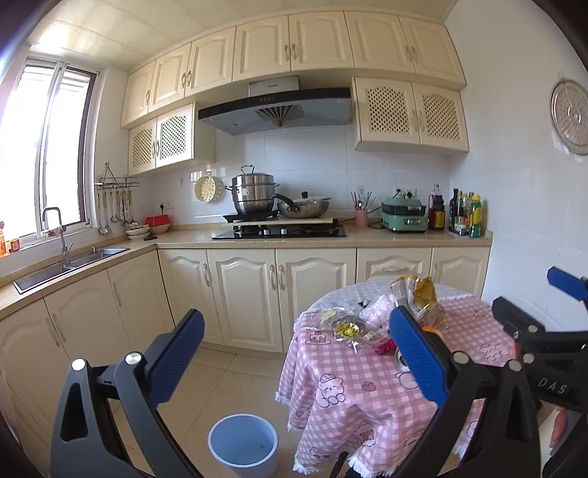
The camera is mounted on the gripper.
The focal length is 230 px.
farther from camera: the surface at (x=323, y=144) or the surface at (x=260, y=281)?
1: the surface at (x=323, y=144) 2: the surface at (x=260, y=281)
1: the surface at (x=323, y=144)
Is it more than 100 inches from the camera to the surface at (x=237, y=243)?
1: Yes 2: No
2: No
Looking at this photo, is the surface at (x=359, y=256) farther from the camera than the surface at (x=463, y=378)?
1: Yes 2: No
1: Yes
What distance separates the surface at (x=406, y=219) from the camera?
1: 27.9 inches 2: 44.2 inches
2: 44.2 inches
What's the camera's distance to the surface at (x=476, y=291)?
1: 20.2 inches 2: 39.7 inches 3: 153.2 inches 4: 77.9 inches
2: 39.7 inches
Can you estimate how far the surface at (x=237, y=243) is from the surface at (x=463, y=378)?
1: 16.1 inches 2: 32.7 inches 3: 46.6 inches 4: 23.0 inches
3: 46.6 inches
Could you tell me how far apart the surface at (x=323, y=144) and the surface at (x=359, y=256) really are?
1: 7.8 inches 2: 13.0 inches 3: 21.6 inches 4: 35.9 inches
4: 35.9 inches
